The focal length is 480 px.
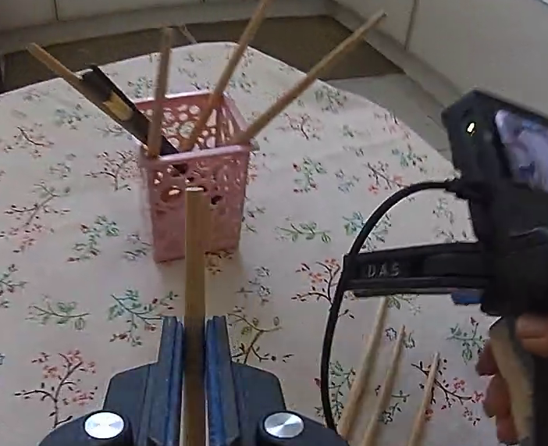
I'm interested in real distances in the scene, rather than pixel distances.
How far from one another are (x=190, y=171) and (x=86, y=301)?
12.1 centimetres

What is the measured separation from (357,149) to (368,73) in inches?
31.24

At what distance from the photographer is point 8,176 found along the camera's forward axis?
15.62 inches

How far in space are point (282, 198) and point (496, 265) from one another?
0.26 m

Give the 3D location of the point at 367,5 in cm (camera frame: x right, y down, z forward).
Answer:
(27.6, -59.5, 122.9)

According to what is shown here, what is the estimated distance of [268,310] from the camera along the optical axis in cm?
33.7

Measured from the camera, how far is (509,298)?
17.0 centimetres

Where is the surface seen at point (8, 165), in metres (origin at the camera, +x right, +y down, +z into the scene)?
(-0.251, -0.055, 0.407)

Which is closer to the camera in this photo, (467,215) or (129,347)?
(129,347)

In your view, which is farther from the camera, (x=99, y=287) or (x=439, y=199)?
(x=439, y=199)

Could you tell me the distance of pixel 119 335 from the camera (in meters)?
0.30

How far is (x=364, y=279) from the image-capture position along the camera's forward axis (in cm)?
23.8

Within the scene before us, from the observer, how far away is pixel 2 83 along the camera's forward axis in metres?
0.96

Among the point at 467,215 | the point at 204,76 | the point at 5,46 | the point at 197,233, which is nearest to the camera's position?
the point at 197,233

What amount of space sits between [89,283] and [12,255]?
7.2 centimetres

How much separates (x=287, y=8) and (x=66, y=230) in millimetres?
1216

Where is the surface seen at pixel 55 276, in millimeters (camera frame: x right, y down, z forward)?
(-160, 40, 330)

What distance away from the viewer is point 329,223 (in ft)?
1.34

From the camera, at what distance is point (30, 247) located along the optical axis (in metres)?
0.34

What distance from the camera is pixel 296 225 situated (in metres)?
0.40

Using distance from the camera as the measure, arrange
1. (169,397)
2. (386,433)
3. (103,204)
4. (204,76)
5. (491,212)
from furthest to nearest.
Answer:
(204,76) > (103,204) > (386,433) > (491,212) > (169,397)

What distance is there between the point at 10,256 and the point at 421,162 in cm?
40.2
